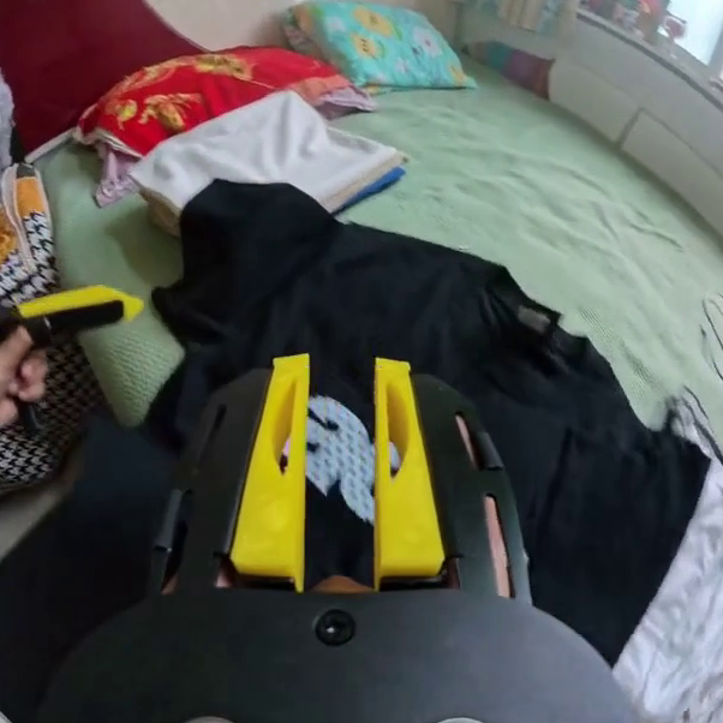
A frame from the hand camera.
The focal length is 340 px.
Ranking the spot at (561, 584) and the spot at (443, 517) by depth, the farther comes out as the spot at (561, 584).
As for the spot at (370, 207) and the spot at (487, 553), the farther away is the spot at (370, 207).
In this image, the depth of the spot at (350, 274) is roughly 36.6 centimetres.
From the viewpoint of this photo, the spot at (123, 460) is 26.0 centimetres away.
The vector from the spot at (443, 517) to the spot at (360, 412) has a length of 24.3 centimetres.
The spot at (360, 412) has a depth from the camera of 30.8 centimetres.
